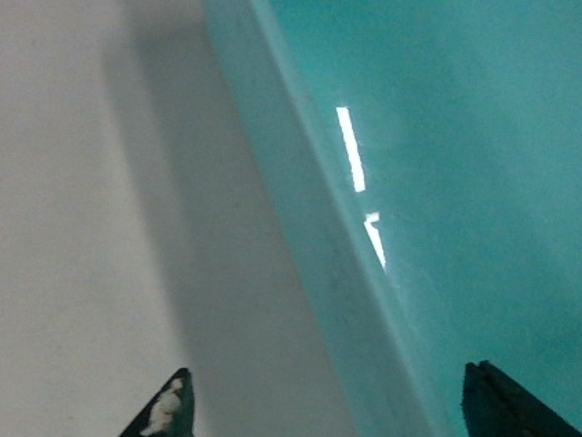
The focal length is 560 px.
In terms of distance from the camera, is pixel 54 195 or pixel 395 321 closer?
pixel 395 321

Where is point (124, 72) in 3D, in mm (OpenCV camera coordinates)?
(-66, -58, 225)

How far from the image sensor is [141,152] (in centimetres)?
21.0

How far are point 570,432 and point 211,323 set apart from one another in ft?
0.414

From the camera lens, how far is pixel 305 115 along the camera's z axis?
0.117 m

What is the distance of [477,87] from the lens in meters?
0.237

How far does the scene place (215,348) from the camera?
181 millimetres

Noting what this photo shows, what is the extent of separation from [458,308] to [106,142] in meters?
0.142

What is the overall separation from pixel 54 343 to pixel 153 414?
11.2 cm

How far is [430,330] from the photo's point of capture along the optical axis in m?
0.192

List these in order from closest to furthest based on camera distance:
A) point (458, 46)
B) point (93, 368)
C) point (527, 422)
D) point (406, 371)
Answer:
point (527, 422), point (406, 371), point (93, 368), point (458, 46)

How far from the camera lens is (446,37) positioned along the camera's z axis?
0.245 m

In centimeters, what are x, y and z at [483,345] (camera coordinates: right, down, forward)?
(6.7, 4.5, 19.3)

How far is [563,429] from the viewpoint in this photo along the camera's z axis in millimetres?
77

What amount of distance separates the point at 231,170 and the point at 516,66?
0.132 m

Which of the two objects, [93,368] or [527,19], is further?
[527,19]

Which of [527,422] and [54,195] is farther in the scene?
[54,195]

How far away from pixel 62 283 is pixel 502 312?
0.154 metres

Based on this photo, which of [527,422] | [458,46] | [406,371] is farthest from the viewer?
[458,46]

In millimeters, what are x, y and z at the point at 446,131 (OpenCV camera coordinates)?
(62, -34, 227)

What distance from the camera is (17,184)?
200mm

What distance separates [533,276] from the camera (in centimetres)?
20.6

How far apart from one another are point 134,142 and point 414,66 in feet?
0.387
